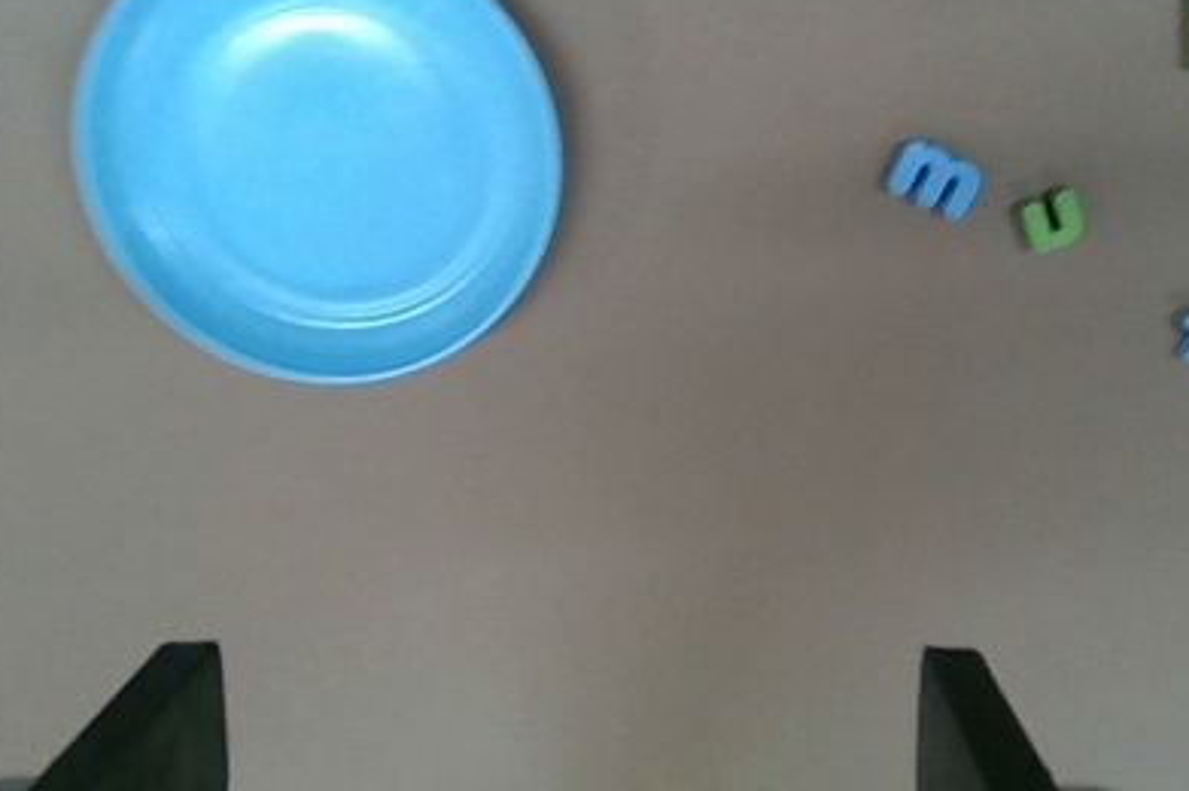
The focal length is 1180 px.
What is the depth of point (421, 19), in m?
0.49
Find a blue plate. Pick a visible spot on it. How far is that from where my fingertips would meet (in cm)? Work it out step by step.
Where the fingertips would meet: pixel (571, 714), depth ≈ 16.4 cm
Blue plate: pixel (320, 135), depth ≈ 50.3 cm
Ahead = object depth − fingertip depth = 50.3 − 16.4 = 33.9 cm
Right of the fingertips ≈ -12.8 cm
Down from the fingertips ≈ -11.9 cm
Total distance = √(ahead² + right² + down²) = √(33.9² + (-12.8)² + (-11.9)²) = 38.1 cm
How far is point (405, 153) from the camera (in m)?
0.51
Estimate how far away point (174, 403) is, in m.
0.55
